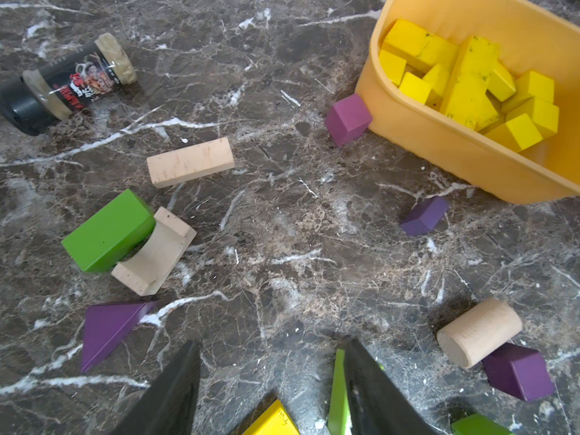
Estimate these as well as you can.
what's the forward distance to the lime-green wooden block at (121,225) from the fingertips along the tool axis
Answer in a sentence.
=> The approach-axis offset between the TCP and the lime-green wooden block at (121,225) is 0.104m.
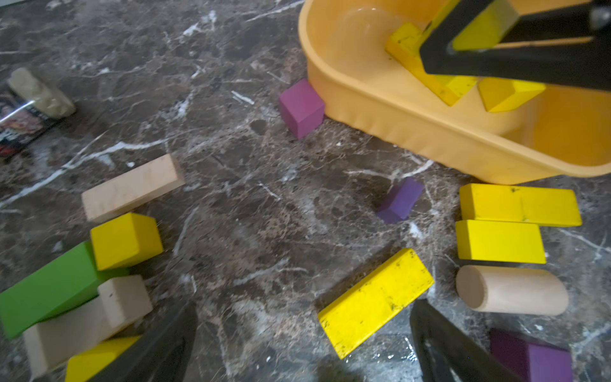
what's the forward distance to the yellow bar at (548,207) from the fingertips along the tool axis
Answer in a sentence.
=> The approach-axis offset between the TCP and the yellow bar at (548,207) is 0.093m.
